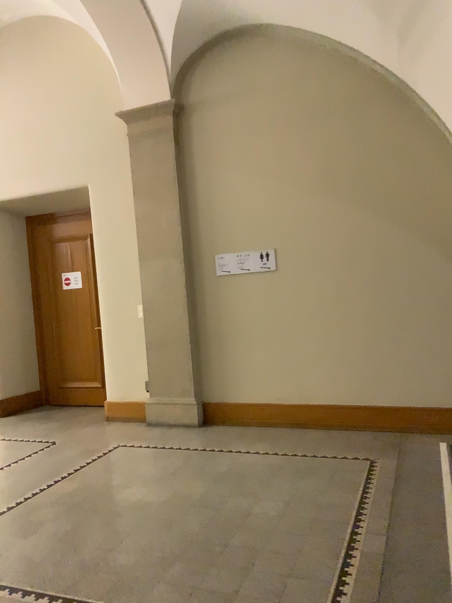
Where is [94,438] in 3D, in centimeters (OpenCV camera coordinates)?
(-127, 139, 486)

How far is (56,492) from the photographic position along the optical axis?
357 centimetres

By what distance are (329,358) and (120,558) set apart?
2.69 meters

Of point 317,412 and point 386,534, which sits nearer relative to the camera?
point 386,534

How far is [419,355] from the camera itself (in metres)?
4.39

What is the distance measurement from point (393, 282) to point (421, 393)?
3.29ft

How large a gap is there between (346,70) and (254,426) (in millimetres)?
3416

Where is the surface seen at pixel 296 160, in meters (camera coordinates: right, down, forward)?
(0.68, -1.27, 4.72)

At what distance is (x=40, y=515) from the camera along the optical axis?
320 centimetres

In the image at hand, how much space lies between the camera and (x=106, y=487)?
360 centimetres

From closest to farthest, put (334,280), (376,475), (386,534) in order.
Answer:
(386,534) → (376,475) → (334,280)

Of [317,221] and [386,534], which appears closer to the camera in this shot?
[386,534]

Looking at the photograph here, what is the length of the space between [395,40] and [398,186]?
1274 millimetres

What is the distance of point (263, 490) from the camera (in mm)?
3396

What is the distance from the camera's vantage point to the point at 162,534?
287 cm

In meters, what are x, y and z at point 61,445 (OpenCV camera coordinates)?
(-1.54, 1.41, 4.70)

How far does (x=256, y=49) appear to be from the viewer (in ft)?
15.8

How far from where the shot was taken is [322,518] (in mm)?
2922

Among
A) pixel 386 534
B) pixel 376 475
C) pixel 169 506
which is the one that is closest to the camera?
pixel 386 534

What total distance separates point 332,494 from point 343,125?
3151 mm

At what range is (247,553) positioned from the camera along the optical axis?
2.61 metres

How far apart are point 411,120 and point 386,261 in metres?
1.23
